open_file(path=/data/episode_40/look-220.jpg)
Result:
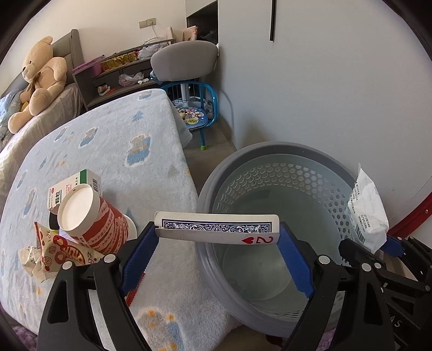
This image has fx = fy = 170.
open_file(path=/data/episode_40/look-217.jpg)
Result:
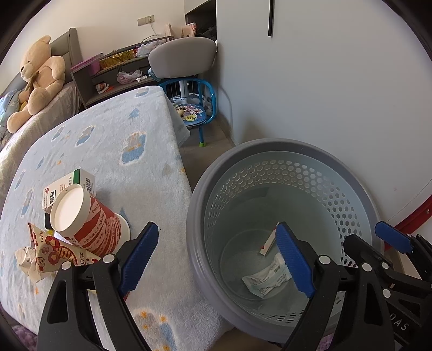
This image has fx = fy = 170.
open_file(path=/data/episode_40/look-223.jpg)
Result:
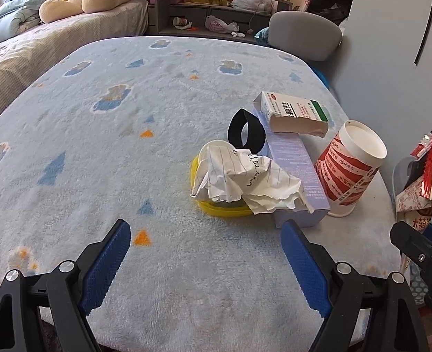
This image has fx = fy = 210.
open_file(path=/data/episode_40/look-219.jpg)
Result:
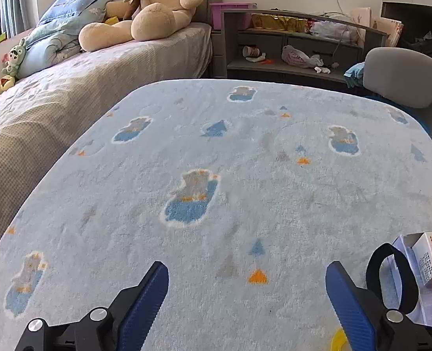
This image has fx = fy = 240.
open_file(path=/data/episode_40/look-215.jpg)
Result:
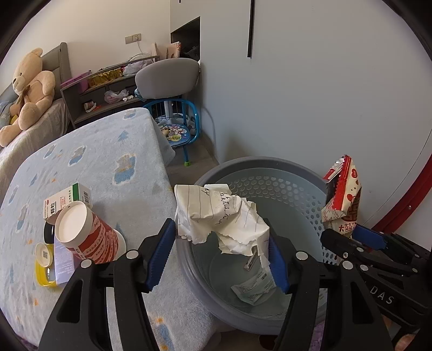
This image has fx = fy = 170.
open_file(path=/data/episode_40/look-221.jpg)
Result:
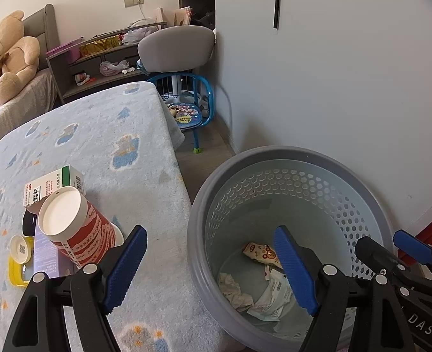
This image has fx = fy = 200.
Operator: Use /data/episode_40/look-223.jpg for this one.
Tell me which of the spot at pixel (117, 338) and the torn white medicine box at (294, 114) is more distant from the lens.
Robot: the torn white medicine box at (294, 114)
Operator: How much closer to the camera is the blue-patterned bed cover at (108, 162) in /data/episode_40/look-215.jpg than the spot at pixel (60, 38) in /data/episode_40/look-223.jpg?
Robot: 18.7 cm
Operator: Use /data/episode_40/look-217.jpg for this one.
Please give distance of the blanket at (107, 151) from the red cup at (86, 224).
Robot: 21.1 cm
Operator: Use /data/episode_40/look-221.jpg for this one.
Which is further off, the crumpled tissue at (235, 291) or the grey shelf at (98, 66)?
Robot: the grey shelf
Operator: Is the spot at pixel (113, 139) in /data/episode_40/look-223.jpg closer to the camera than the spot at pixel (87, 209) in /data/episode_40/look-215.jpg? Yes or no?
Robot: no
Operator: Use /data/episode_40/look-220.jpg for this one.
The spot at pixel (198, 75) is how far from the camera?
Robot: 78.2 cm
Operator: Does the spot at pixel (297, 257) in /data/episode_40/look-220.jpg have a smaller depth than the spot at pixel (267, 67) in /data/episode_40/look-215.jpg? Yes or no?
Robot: yes
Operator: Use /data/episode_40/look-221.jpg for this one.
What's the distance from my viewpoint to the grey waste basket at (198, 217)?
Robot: 18.4 cm
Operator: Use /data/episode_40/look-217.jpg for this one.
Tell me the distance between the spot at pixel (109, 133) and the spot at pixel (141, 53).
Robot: 136.8 cm
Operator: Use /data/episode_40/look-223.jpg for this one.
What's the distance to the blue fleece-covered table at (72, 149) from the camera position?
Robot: 21.5 cm
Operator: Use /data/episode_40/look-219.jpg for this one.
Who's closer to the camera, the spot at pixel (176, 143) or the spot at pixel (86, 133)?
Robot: the spot at pixel (176, 143)
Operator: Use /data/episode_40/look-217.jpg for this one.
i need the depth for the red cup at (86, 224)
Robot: 11.0 cm
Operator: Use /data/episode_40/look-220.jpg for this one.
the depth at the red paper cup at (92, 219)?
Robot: 11.2 cm
